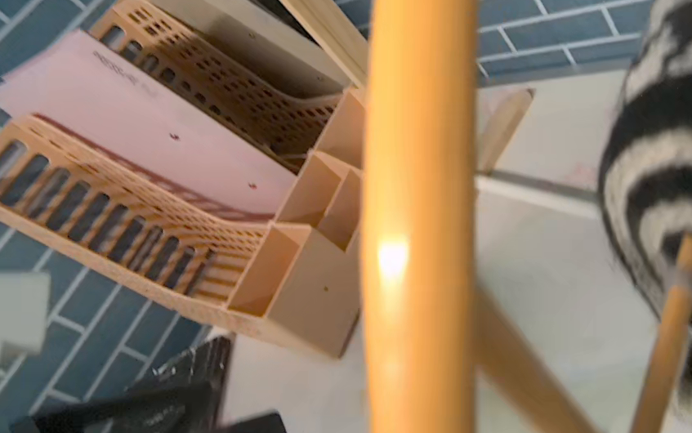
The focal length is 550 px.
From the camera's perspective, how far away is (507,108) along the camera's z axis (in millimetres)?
558

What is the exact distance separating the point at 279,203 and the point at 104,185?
0.21m

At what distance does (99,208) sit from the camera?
28.95 inches

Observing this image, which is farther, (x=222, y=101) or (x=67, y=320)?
(x=222, y=101)

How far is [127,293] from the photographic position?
2.512ft

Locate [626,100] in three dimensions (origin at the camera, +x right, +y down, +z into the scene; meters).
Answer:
(0.065, -0.025, 0.116)

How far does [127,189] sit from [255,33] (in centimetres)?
22.6

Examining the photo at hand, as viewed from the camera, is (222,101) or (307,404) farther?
(222,101)

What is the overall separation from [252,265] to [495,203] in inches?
9.28

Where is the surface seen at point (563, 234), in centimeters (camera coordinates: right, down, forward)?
(18.3, 1.5, 43.9)

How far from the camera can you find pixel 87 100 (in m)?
0.55

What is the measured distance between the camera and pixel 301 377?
0.58 m

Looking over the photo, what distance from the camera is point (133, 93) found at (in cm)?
51.0

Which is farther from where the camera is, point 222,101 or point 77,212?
point 222,101

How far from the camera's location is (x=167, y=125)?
21.46 inches

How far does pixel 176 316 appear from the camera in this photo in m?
0.80

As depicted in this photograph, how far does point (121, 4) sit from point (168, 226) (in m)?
0.25
